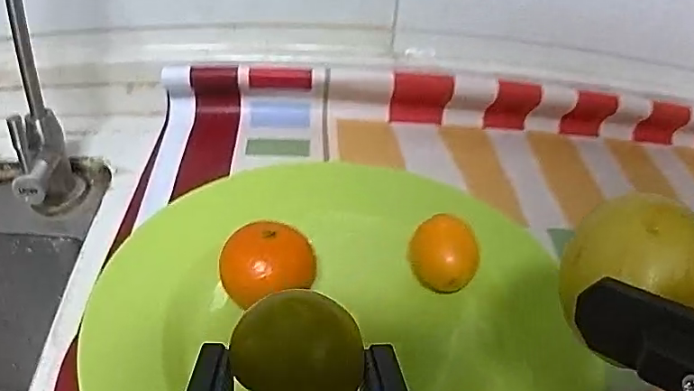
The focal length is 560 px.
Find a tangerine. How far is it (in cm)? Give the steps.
Pixel: (264, 259)
Edges: (219, 275), (310, 244)
Size in the image = sqrt((310 - 219)**2 + (275 - 244)**2) = 96 px
True size ~ 4.0 cm
Distance from the camera = focal length * true size / size in the image = 560 * 4.0 / 96 = 23.3 cm
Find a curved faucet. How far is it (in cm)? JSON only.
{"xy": [49, 181], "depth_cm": 30.6}
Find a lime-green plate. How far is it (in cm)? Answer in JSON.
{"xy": [494, 353], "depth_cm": 22.7}
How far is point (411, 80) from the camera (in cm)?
35.8
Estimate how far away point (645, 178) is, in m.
0.347
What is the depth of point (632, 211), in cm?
12.8
